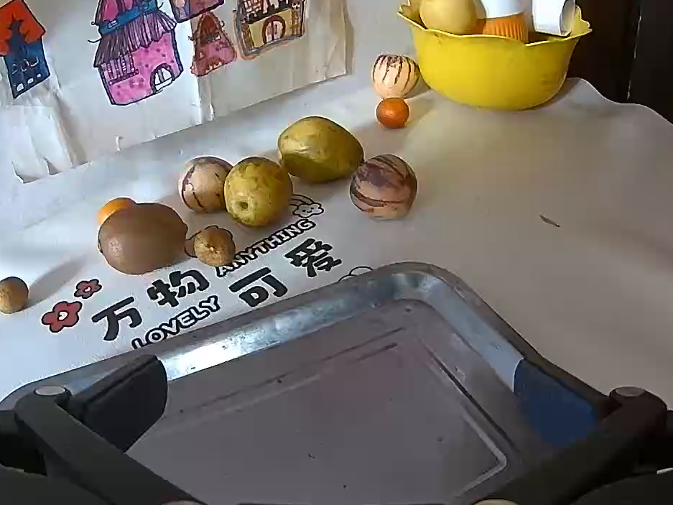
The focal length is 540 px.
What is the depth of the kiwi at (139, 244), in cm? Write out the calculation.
True size ≈ 5.2 cm
Endpoints: (136, 274), (145, 202)
Size in the image = √((145 - 136)² + (274 - 202)²) = 73 px
Distance from the camera = focal length × true size / size in the image = 540 × 5.2 / 73 = 38.5 cm
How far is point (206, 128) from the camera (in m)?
0.514
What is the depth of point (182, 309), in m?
0.350
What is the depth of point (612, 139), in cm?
50.2
